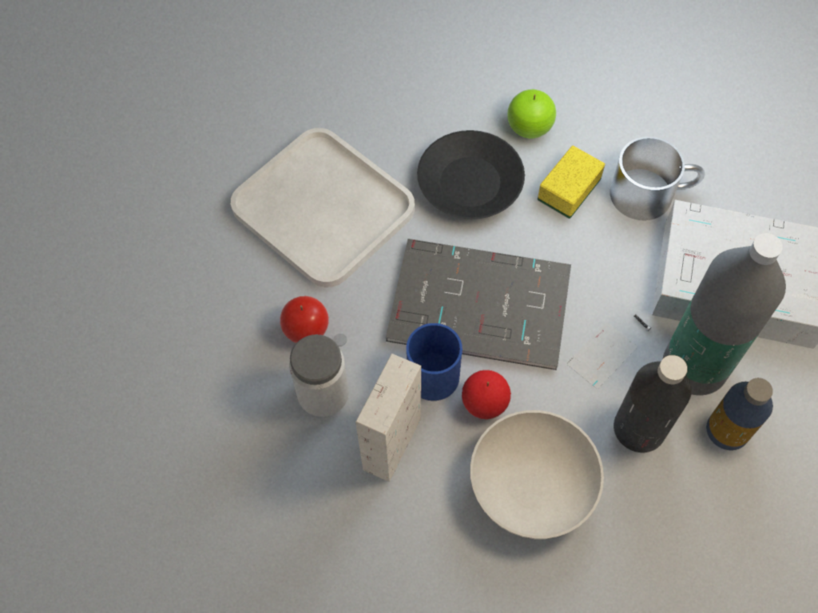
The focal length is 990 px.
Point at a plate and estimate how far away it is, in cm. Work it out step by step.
Position in the image: (470, 174)
Edges: (417, 174), (524, 174)
Size in the image = 524 - 417 = 107 px
True size ≈ 15.6 cm
Distance = focal length × true size / size in the image = 990 × 15.6 / 107 = 144.3 cm
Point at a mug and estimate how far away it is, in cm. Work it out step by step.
Position in the image: (650, 172)
Edges: (617, 209), (678, 148)
Size in the image = √((678 - 617)² + (209 - 148)²) = 86 px
True size ≈ 11.8 cm
Distance = focal length × true size / size in the image = 990 × 11.8 / 86 = 135.8 cm
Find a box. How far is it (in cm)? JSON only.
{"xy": [390, 417], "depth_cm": 111.5}
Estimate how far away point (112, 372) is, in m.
1.332
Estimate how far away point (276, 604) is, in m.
1.190
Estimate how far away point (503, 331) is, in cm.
134.2
